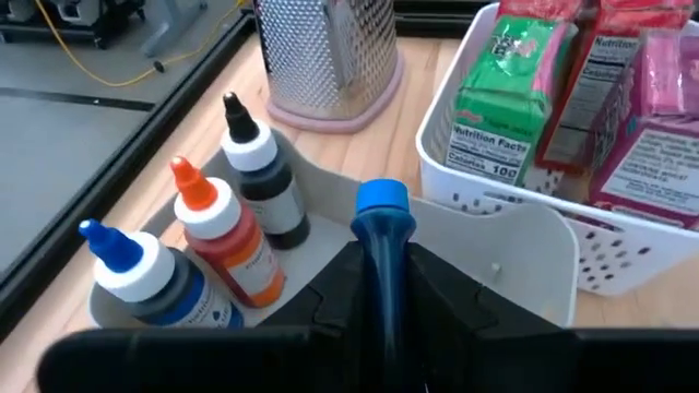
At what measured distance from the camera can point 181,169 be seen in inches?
5.82

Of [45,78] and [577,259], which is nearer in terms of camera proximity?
[577,259]

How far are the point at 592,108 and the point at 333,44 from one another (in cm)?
18.9

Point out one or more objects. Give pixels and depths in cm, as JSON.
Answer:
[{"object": "tiny blue-capped bottle", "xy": [382, 219], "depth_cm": 9.8}, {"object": "grey bin", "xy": [513, 234], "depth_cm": 18.1}]

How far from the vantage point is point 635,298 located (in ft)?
0.707

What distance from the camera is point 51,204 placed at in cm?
152.8

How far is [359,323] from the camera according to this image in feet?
0.254

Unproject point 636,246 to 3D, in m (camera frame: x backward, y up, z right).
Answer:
(-0.160, -0.021, 0.130)

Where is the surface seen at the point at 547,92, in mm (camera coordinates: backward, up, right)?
(-149, 46, 83)

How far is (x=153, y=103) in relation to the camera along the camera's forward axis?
6.343 feet

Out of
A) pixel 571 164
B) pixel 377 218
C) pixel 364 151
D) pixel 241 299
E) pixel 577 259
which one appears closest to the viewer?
pixel 377 218

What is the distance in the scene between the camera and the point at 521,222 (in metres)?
0.172

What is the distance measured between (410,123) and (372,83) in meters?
0.051

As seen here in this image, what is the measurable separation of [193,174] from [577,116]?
0.231 metres

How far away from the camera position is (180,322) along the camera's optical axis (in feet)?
0.552

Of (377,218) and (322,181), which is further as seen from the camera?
(322,181)

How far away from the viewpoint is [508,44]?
0.167 m

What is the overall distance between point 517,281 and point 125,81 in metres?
2.525
